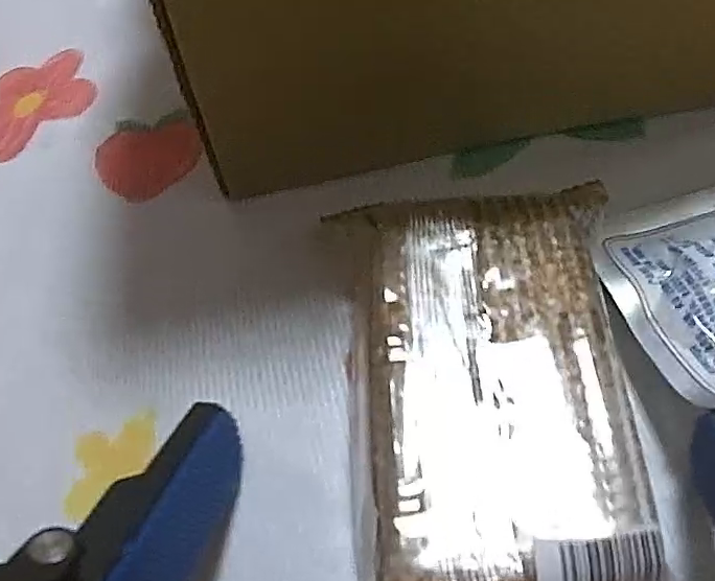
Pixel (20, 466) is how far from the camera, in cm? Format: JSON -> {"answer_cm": 12.6}
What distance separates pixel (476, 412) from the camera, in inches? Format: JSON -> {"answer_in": 4.0}
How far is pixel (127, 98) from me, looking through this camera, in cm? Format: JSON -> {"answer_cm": 18.9}
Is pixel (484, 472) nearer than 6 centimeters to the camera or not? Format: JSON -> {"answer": false}
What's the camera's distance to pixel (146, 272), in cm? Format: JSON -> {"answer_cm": 15.1}
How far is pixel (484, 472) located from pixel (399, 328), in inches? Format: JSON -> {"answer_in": 1.2}
